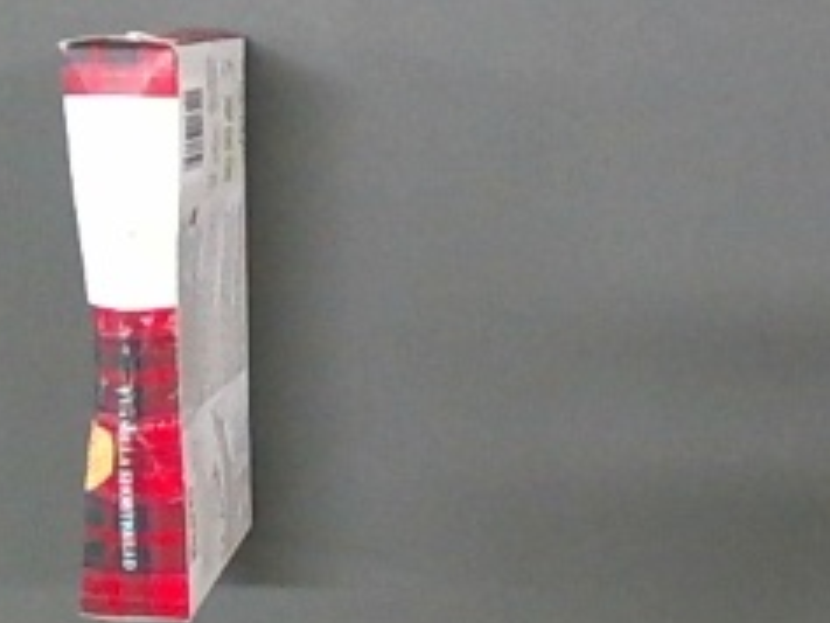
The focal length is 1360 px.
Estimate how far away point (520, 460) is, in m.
0.554
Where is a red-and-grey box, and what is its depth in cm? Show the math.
Location: (159, 327)
Endpoints: (151, 32), (168, 620)
Apparent span = √((168 - 151)² + (620 - 32)²) = 588 px
Physical span ≈ 19.9 cm
Depth = focal length · physical span / apparent span = 1360 · 19.9 / 588 = 46.0 cm
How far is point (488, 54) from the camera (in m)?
0.520
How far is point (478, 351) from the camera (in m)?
0.545
